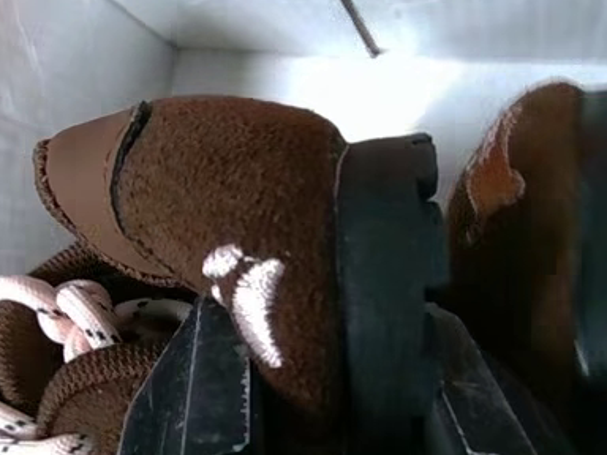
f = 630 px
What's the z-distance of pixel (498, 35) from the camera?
15.2 centimeters
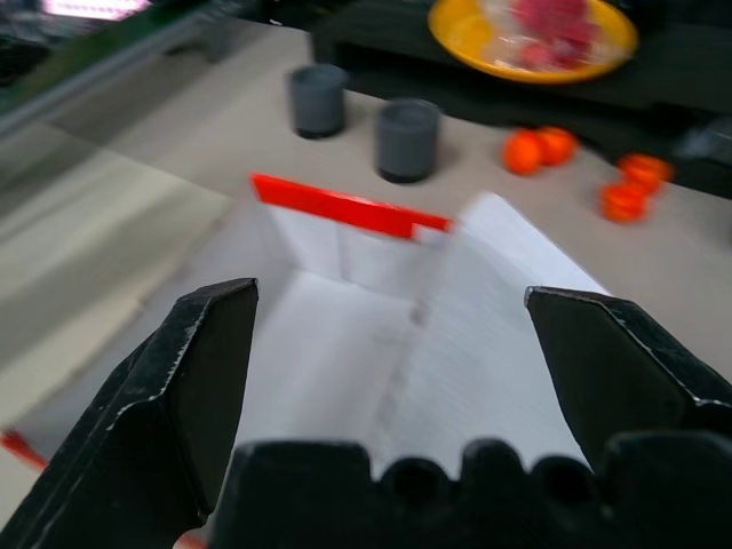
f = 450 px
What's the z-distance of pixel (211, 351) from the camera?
7.2 centimeters
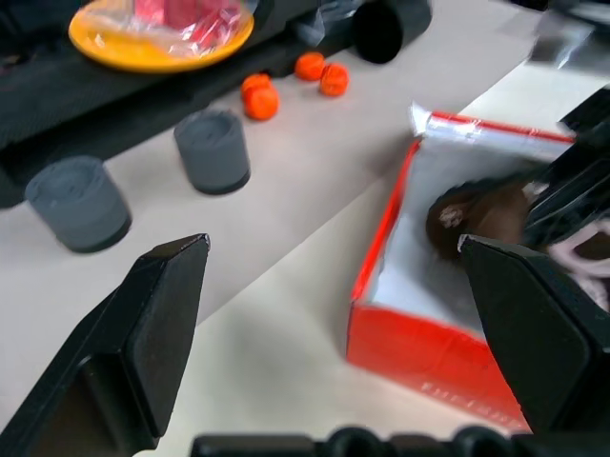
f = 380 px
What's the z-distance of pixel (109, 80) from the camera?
37.5 centimeters
